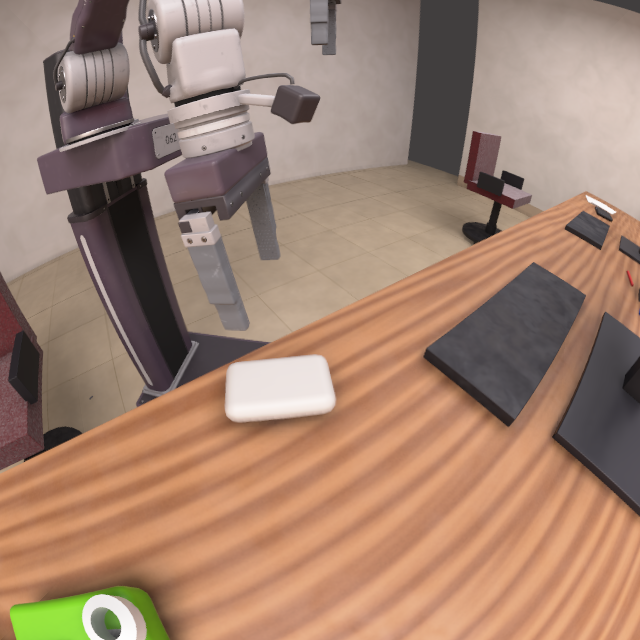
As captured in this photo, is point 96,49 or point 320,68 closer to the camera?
point 96,49

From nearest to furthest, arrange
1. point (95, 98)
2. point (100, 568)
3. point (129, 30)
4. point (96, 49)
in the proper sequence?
point (100, 568) → point (96, 49) → point (95, 98) → point (129, 30)

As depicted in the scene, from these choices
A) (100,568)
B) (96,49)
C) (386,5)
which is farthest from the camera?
(386,5)

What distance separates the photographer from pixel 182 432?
0.35 meters

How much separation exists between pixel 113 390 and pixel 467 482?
149.3cm

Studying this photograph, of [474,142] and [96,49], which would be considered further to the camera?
[474,142]

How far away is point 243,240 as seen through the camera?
91.76 inches

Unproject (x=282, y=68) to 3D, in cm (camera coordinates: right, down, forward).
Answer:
(-40.8, -273.8, 261.0)

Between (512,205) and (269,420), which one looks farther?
(512,205)

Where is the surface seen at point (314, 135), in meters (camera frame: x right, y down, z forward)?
(-0.068, -2.268, 3.378)

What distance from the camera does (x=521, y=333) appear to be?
46.9cm

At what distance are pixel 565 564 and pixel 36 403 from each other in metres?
1.20

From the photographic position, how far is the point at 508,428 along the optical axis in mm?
357

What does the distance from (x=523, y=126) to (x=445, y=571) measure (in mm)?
4247

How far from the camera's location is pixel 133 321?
75.7cm

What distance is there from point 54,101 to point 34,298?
2298 mm

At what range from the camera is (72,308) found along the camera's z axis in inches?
66.60

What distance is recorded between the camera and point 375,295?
1.887ft

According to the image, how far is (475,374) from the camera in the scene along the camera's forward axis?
1.326 feet

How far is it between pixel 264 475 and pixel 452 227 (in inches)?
112.81

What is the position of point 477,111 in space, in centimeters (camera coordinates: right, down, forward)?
(204.4, -270.6, 305.6)

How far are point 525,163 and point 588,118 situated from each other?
105.4 centimetres

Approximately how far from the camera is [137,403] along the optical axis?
931 millimetres
